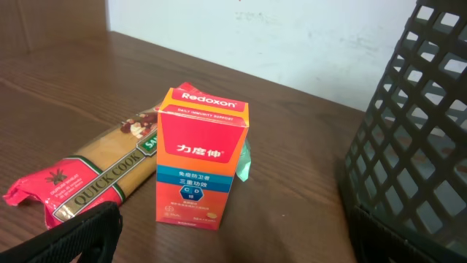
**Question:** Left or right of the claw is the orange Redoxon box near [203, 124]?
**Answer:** Left.

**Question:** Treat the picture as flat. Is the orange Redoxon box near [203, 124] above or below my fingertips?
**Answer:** Above.

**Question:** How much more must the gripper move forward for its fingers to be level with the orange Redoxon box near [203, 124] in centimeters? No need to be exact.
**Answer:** 9 cm.

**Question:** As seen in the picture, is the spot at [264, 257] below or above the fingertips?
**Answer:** Below.

